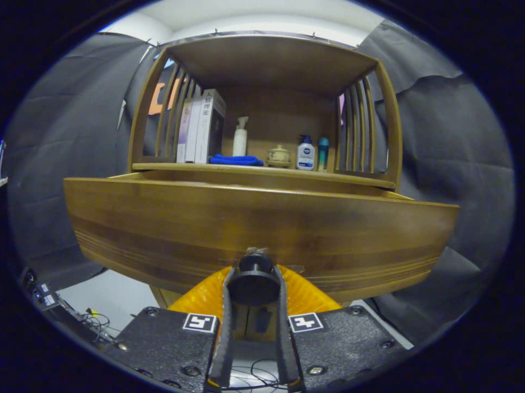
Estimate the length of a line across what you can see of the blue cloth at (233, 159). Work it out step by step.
Physical size ≈ 14.5 cm
Edges: (210, 158), (261, 161)
Apparent size = √((261 - 210)² + (161 - 158)²) = 51 px
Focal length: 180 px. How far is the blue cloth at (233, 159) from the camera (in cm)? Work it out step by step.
Distance from the camera = focal length × physical size / apparent size = 180 × 14.5 / 51 = 51.2 cm
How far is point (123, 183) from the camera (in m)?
0.12
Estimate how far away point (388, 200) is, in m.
0.13
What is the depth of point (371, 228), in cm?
13.1
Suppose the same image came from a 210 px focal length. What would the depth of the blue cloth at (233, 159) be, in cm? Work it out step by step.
Distance from the camera = focal length × physical size / apparent size = 210 × 14.5 / 51 = 59.7 cm
